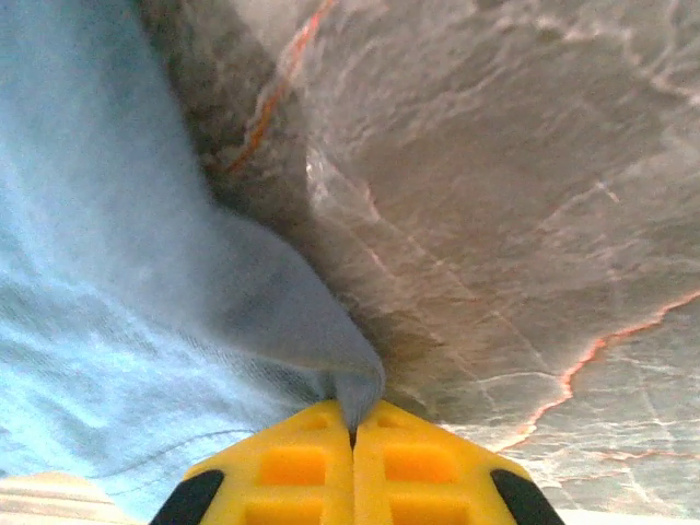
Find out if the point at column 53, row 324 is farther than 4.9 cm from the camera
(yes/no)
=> Yes
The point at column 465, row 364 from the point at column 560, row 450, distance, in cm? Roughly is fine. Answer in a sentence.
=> The vector from the point at column 465, row 364 to the point at column 560, row 450 has a length of 4 cm.
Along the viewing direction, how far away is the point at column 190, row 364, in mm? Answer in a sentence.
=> From where the picture was taken, the point at column 190, row 364 is about 90 mm away.
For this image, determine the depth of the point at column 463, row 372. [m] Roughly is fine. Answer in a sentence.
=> The point at column 463, row 372 appears at a camera distance of 0.08 m.
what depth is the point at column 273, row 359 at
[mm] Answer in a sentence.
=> The range from the camera to the point at column 273, row 359 is 76 mm.
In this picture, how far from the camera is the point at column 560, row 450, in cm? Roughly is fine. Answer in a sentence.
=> The point at column 560, row 450 sits 9 cm from the camera.
